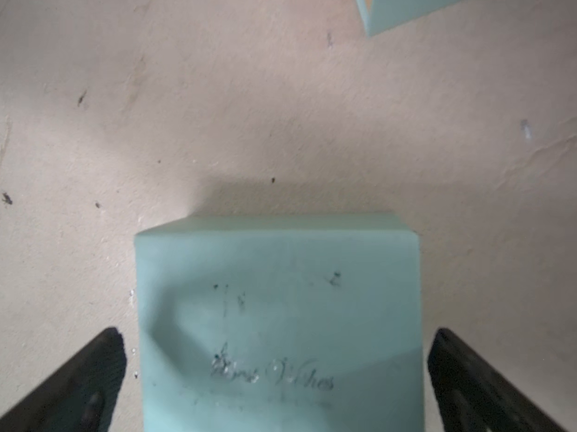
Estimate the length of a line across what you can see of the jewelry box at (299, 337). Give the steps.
Physical size ≈ 8.8 cm
Opposite edges: (140, 341), (421, 335)
Size in pixels = √((421 − 140)² + (341 − 335)²) = 281 px
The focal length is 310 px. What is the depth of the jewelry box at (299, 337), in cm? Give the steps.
Distance from the camera = focal length × physical size / size in pixels = 310 × 8.8 / 281 = 9.7 cm
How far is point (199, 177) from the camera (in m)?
0.14
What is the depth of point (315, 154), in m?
0.13
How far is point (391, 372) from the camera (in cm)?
8.9
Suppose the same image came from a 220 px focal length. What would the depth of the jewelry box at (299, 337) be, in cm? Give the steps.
Distance from the camera = focal length × physical size / size in pixels = 220 × 8.8 / 281 = 6.9 cm
